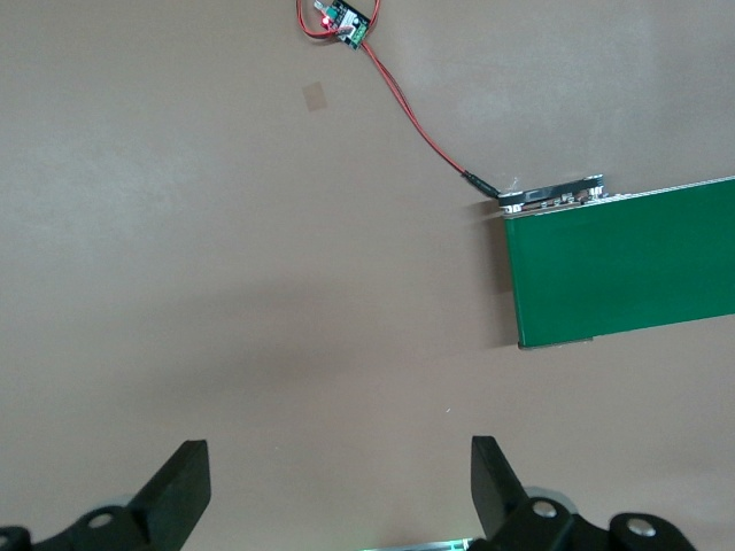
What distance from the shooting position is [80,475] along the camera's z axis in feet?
2.163

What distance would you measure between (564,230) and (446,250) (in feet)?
0.463

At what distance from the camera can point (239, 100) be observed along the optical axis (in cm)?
53.3

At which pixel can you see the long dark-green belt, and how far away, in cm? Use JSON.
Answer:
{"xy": [620, 270], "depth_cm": 48.2}

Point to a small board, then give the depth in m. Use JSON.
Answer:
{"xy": [345, 23], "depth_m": 0.500}

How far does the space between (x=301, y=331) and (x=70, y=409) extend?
1.194 ft

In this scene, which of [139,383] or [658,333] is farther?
[139,383]

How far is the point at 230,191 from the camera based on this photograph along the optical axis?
0.557 meters

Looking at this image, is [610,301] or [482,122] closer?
[610,301]

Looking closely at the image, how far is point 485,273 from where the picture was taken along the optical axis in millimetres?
562

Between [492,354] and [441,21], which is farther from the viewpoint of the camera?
[492,354]

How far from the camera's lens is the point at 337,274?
573 millimetres

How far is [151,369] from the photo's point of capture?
615 millimetres

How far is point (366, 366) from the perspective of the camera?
59.8 cm

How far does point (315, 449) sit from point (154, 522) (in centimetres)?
54.5

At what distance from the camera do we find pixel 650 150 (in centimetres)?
51.9

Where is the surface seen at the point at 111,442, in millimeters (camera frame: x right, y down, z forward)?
(-378, 237, 644)

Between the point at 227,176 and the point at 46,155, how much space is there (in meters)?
0.235

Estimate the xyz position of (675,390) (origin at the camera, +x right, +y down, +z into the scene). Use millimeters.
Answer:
(402, 146, 581)
